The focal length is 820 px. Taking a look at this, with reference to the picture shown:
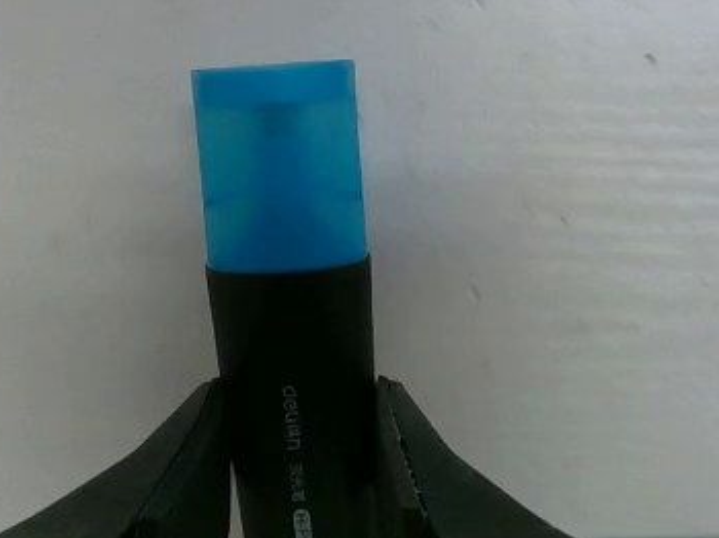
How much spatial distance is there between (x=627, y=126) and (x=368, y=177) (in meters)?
0.046

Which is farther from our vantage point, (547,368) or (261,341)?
(547,368)

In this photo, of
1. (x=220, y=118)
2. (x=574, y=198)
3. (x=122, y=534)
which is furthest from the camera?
(x=574, y=198)

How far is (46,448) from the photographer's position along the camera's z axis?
170 millimetres

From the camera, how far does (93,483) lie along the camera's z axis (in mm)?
94

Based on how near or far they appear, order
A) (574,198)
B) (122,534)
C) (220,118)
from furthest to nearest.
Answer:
(574,198)
(220,118)
(122,534)

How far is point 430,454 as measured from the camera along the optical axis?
0.104 metres

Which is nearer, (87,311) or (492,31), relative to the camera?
(492,31)

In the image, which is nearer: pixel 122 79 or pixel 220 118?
pixel 220 118

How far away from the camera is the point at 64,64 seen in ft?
0.497

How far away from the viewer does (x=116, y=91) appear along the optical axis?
0.151 metres

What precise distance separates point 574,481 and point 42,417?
11.0 centimetres

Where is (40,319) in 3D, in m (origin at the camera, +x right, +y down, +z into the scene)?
(-0.066, 0.010, 0.164)

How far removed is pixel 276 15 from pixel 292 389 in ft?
0.217

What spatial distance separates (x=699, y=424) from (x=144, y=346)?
10.8cm

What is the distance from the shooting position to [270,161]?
0.404 feet

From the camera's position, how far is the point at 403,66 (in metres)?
0.144

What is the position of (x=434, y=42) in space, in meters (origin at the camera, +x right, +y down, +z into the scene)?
(0.013, -0.039, 0.143)

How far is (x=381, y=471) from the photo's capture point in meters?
0.113

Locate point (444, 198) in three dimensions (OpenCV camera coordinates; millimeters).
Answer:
(15, -13, 148)

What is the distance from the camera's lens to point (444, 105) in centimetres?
14.5

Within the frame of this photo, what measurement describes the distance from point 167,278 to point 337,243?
0.046m

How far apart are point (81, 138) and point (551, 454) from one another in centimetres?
10.9
